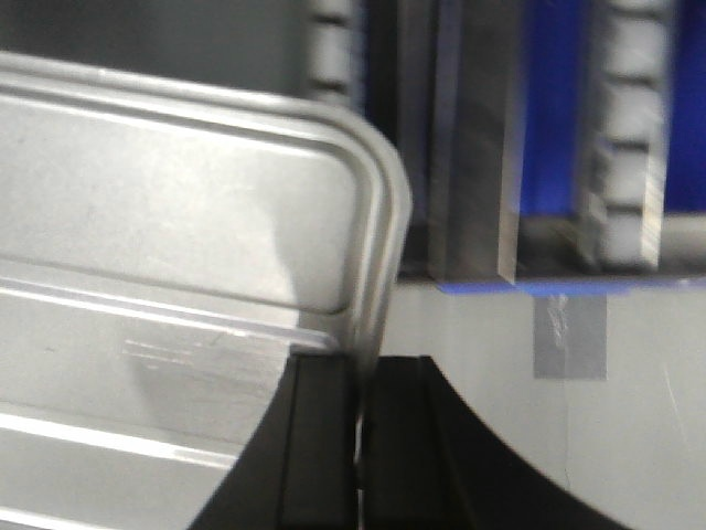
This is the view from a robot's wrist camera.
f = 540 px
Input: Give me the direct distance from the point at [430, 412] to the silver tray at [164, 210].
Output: It comes to 7 cm.
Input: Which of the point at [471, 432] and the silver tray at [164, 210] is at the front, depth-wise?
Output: The point at [471, 432] is nearer.
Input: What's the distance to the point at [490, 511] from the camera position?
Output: It's about 6 cm away.
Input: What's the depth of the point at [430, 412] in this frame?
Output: The point at [430, 412] sits about 9 cm away.
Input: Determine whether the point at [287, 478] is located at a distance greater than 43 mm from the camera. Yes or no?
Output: Yes
